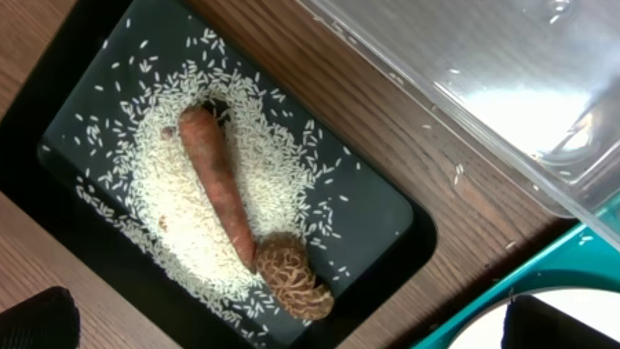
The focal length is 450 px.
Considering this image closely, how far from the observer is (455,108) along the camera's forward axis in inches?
11.53

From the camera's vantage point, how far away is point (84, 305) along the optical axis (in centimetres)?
36.4

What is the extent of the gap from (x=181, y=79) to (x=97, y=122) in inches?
2.91

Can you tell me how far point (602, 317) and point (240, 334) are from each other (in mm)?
254

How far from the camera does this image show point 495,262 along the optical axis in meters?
0.318

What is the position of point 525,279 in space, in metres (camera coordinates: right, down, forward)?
(0.147, 0.071, 0.313)

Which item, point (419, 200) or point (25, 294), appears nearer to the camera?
point (419, 200)

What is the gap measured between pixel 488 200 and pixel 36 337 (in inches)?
11.22

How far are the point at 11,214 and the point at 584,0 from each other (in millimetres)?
437

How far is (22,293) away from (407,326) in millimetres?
314

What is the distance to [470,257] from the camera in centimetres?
31.9

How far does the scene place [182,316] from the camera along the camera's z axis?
340mm

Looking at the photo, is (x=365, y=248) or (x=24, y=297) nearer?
(x=365, y=248)

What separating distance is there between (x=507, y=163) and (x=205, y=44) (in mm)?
218

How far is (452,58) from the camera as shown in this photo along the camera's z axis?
28.6 cm

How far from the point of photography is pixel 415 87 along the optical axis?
0.294 meters

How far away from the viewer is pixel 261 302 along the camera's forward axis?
0.342m

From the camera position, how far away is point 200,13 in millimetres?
299

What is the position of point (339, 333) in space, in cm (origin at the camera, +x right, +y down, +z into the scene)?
(2.1, 11.3, 32.5)

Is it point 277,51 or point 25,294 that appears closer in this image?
point 277,51

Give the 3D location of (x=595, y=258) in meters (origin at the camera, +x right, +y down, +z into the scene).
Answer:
(0.190, 0.056, 0.307)
